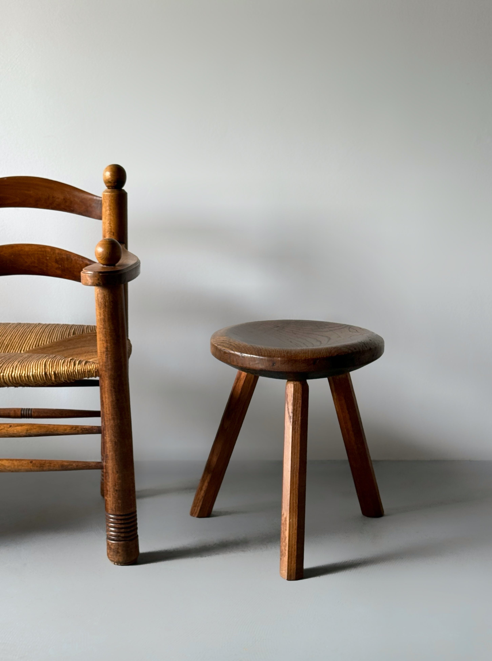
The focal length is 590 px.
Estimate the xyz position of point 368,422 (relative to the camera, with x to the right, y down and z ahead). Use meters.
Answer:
(0.34, 0.26, 1.64)

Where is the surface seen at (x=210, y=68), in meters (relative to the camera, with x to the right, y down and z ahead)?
(-0.09, -0.65, 1.45)

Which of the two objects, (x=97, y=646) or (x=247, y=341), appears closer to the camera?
(x=97, y=646)

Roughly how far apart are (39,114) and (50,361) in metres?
0.74

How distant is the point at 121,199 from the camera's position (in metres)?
1.31

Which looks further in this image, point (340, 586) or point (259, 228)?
point (259, 228)

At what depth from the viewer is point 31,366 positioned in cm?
103

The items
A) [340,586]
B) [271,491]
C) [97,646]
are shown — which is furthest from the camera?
[271,491]

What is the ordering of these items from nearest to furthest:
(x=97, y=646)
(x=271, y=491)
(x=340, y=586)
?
(x=97, y=646) → (x=340, y=586) → (x=271, y=491)

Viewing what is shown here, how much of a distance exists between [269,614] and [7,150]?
123 cm

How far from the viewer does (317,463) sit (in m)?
1.63

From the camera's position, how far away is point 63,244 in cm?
152

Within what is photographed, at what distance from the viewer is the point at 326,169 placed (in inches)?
59.7

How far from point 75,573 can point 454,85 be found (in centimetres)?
143

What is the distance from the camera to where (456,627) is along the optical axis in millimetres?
955

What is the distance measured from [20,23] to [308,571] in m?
1.41

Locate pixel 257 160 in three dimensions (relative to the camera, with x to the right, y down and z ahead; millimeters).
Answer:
(29, -435, 1504)

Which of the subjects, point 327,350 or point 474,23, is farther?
point 474,23

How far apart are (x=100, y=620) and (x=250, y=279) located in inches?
35.2

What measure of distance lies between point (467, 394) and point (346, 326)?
575 millimetres

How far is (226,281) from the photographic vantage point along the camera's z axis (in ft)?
5.12

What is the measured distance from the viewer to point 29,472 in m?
1.33

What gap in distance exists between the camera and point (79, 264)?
1.35 m
